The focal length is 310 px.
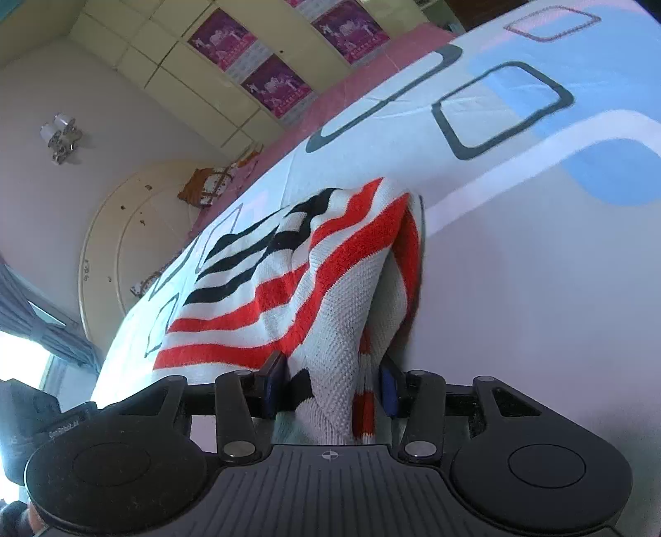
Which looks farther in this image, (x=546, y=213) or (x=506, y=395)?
(x=546, y=213)

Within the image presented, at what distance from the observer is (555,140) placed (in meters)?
0.13

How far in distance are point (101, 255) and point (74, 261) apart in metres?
0.17

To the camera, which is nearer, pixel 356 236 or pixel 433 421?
pixel 433 421

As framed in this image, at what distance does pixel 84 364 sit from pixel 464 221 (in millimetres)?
1579

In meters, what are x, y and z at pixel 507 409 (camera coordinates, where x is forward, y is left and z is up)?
(0.071, -0.049, -0.035)

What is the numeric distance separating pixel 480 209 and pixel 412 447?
0.14 meters

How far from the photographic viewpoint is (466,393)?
8.2cm

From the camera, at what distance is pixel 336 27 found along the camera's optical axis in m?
1.64

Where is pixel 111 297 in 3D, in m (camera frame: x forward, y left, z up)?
(1.264, 1.104, -0.061)

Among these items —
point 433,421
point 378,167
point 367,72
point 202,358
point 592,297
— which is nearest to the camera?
point 433,421

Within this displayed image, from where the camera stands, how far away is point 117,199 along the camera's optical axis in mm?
1459

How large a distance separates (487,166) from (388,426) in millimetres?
158

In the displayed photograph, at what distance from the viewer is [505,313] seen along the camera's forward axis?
0.12 m

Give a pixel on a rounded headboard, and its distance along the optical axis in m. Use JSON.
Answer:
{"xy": [124, 231], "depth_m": 1.441}

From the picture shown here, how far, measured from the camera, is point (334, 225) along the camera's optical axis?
5.96 inches

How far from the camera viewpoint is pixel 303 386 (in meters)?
0.11

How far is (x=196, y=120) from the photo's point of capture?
85.97 inches
